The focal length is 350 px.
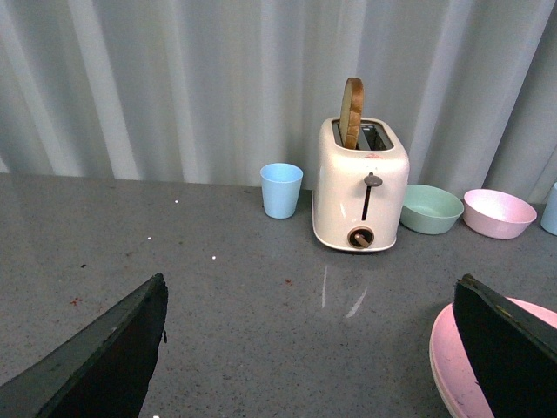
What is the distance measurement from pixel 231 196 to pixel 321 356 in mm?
399

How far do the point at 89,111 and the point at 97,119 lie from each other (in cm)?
2.3

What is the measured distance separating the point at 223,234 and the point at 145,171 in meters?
0.274

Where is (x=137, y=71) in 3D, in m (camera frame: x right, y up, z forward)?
(-0.261, 0.263, 0.638)

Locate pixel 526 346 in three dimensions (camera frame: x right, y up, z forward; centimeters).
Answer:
(5.3, -2.8, 7.3)

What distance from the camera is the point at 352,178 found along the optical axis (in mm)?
474

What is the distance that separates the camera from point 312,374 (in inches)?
14.67

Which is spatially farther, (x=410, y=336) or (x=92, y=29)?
(x=92, y=29)

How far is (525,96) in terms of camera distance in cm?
61.2

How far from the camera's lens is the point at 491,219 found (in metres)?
0.584

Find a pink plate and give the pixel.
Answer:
(457, 360)

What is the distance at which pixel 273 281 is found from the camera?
49.5cm

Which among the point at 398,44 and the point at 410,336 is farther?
the point at 398,44

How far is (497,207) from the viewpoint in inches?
25.69

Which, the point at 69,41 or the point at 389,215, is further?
the point at 69,41

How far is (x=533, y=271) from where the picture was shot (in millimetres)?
536

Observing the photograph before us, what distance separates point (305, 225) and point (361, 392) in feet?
1.030

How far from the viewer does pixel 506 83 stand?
57.4 centimetres
